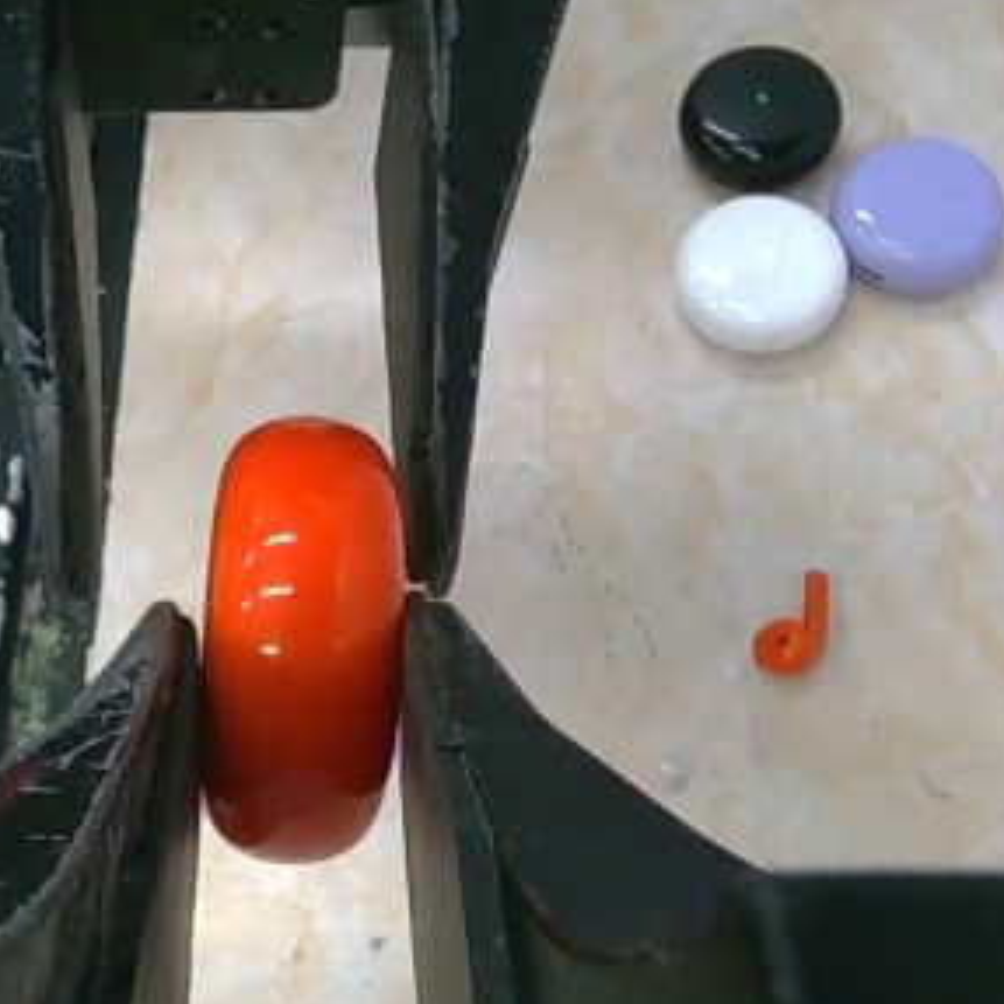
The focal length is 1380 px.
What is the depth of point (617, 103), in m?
0.451
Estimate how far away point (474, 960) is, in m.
0.083
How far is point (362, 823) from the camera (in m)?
0.142
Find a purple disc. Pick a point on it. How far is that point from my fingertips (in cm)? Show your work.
Where the fingertips would meet: pixel (318, 631), depth ≈ 14.9 cm
Purple disc: pixel (918, 215), depth ≈ 39.5 cm
Forward = object depth − fingertip depth = 39.5 − 14.9 = 24.6 cm
Right of the fingertips ≈ 16.7 cm
Down from the fingertips ≈ -8.7 cm
Distance = √(forward² + right² + down²) = √(24.6² + 16.7² + (-8.7)²) = 31.0 cm
